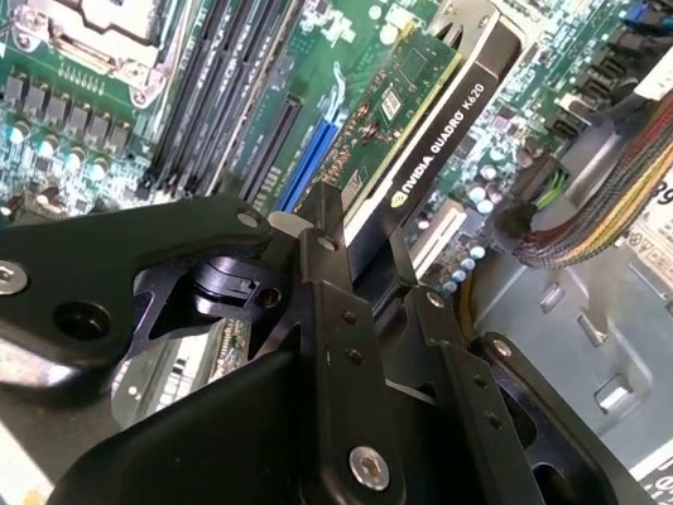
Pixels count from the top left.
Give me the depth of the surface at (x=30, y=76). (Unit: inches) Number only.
9.3
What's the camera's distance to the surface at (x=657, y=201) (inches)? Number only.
8.1
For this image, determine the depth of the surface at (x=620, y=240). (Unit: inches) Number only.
8.3
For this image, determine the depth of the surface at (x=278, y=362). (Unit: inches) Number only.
3.3
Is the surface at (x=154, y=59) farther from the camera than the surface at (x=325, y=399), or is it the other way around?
surface at (x=154, y=59)
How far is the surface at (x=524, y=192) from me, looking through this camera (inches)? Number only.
10.0
